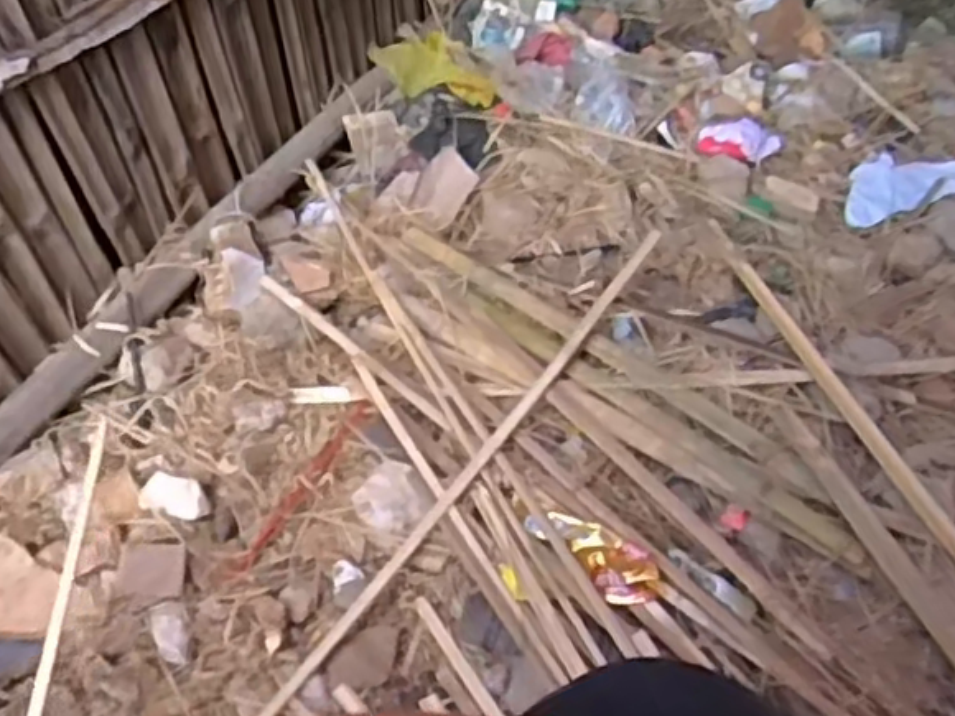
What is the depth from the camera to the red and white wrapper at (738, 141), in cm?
125.9
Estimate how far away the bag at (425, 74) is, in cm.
138.5
